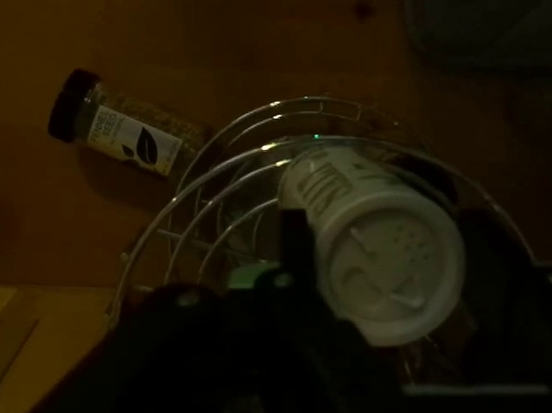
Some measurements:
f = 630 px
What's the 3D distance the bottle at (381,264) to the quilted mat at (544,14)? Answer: ~0.288 m
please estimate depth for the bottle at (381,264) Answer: ~0.162 m
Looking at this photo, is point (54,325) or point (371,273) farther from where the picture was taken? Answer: Point (54,325)
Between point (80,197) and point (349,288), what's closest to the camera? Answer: Point (349,288)
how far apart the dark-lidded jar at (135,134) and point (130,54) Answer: ~0.060 m
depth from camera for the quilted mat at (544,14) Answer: ~0.379 m
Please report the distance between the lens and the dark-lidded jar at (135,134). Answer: ~0.367 m
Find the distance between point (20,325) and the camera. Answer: ~0.398 m
